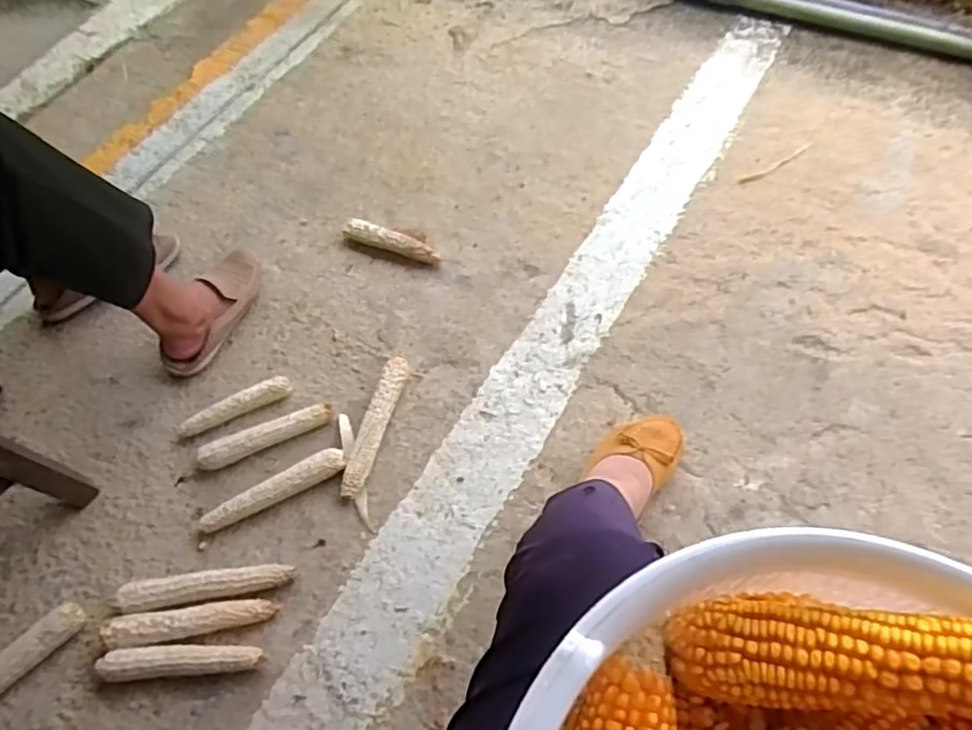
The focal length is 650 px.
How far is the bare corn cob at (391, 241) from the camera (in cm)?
104.3
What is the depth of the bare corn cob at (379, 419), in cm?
87.5
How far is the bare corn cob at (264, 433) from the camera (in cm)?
87.5
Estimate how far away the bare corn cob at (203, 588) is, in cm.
77.6
